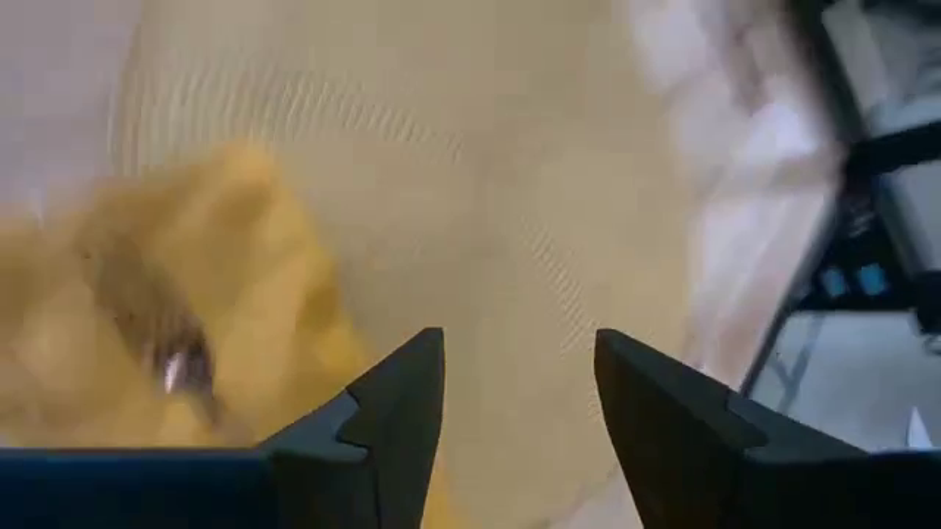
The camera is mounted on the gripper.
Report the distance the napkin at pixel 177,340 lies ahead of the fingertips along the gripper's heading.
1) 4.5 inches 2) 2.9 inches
2
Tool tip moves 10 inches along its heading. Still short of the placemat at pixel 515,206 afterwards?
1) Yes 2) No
2
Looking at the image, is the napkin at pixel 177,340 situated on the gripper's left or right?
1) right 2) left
2
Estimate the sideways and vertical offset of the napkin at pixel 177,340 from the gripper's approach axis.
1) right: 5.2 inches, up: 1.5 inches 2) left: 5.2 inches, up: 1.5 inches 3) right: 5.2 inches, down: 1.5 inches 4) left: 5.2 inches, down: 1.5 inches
4
